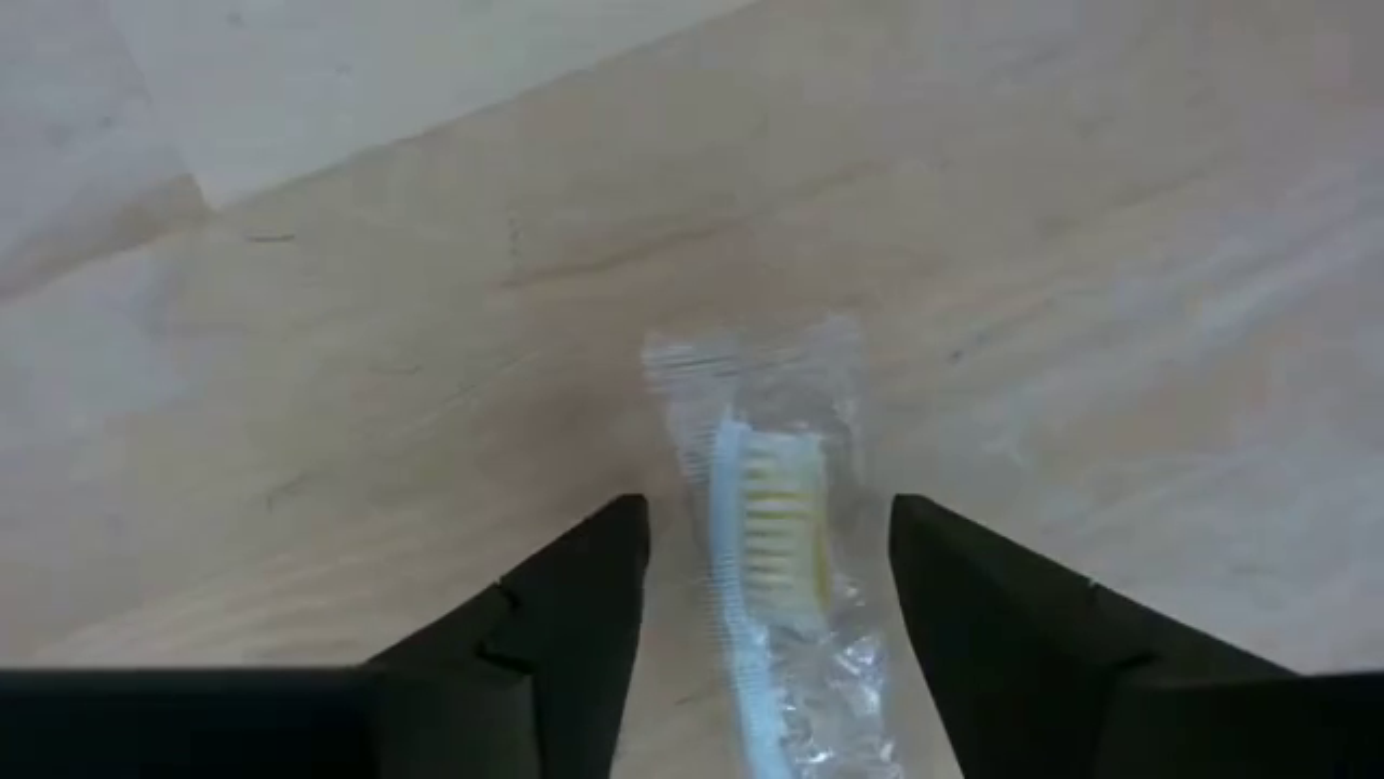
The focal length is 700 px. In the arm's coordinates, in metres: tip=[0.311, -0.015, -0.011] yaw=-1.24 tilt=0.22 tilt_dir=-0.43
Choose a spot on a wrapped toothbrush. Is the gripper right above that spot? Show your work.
Wrapped toothbrush: at (775, 568)
Spot straight below the gripper: (762, 518)
Gap right in the picture ≈ 0.002 m
Gap up in the picture ≈ -0.008 m
Picture right, in the arm's axes = (cos(yaw), sin(yaw)) = (cos(-1.24), sin(-1.24)) = (0.325, -0.946)
Picture up, in the arm's axes = (-sin(yaw), cos(yaw)) = (0.946, 0.325)
Move = gap right × picture right + gap up × picture up = 0.002 × (0.325, -0.946) + (-0.008) × (0.946, 0.325) = (-0.007, -0.004) m
Goal = tip + move = (0.311, -0.015) + (-0.007, -0.004) = (0.304, -0.019) m
Distance to move = √((-0.007)² + (-0.004)²) = 0.008 m
Lined up (within 0.02 m)? 0.008 < 0.02, so yes
